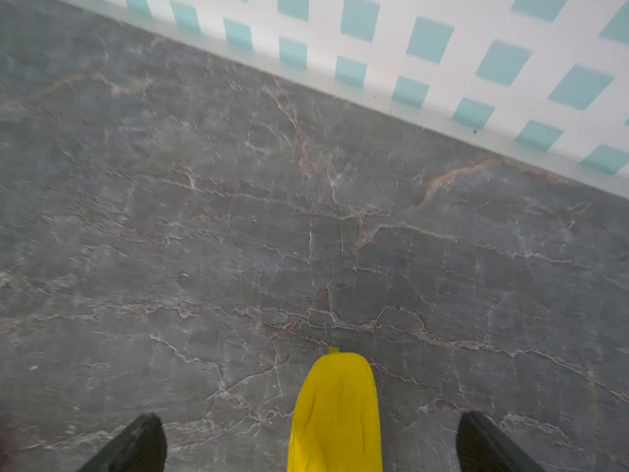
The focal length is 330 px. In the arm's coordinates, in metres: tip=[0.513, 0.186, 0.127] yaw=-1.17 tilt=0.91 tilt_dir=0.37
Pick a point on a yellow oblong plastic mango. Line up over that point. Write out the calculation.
Yellow oblong plastic mango: pixel (335, 459)
Spot straight below the gripper: (300, 428)
Gap right in the picture ≈ 0.016 m
Gap up in the picture ≈ -0.012 m
Picture right, in the arm's axes = (cos(yaw), sin(yaw)) = (cos(-1.17), sin(-1.17)) = (0.390, -0.921)
Picture up, in the arm's axes = (-sin(yaw), cos(yaw)) = (0.921, 0.390)
Move = gap right × picture right + gap up × picture up = 0.016 × (0.390, -0.921) + (-0.012) × (0.921, 0.390) = (-0.005, -0.019) m
Target = tip + move = (0.513, 0.186) + (-0.005, -0.019) = (0.508, 0.167) m
Distance to move = √((-0.005)² + (-0.019)²) = 0.01965 m
Lined up to begin with (within 0.02 m)? 0.01965 < 0.02, so yes
